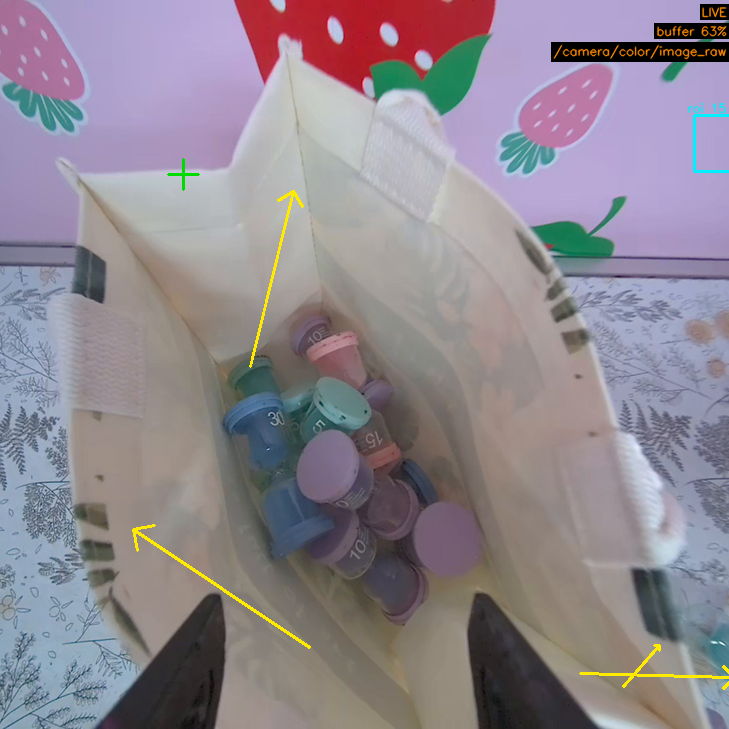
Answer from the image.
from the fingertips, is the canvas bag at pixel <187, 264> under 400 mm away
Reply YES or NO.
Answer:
YES
